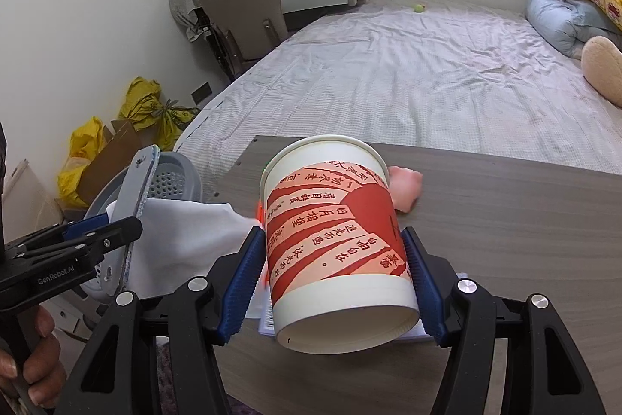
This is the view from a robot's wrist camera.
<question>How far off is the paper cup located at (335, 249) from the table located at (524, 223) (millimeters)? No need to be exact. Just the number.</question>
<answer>222</answer>
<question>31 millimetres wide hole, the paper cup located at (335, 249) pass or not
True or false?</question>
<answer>False</answer>
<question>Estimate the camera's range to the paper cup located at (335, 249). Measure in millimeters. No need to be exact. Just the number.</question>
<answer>84</answer>
